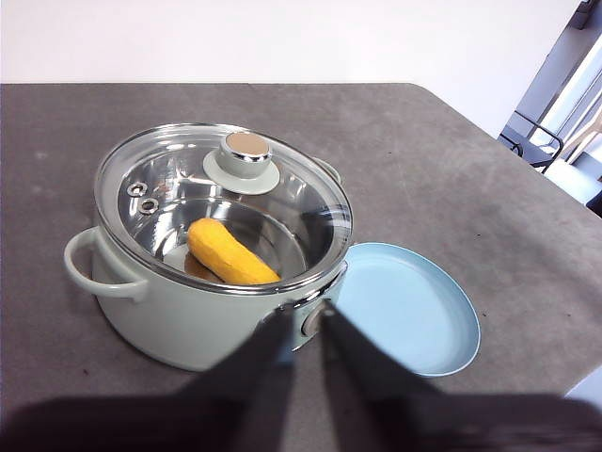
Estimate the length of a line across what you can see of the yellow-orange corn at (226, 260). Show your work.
Physical size: about 3.9 cm
Edge pixels: (215, 274), (242, 244)
Apparent size = sqrt((242 - 215)^2 + (274 - 244)^2) = 40 px
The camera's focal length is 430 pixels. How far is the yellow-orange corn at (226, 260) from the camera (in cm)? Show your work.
Depth = focal length * physical size / apparent size = 430 * 3.9 / 40 = 41.9 cm
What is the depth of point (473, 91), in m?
1.414
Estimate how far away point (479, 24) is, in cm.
119.2
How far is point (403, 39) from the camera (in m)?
1.078
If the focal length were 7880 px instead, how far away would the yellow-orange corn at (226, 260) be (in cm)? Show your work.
Depth = focal length * physical size / apparent size = 7880 * 3.9 / 40 = 768.3 cm
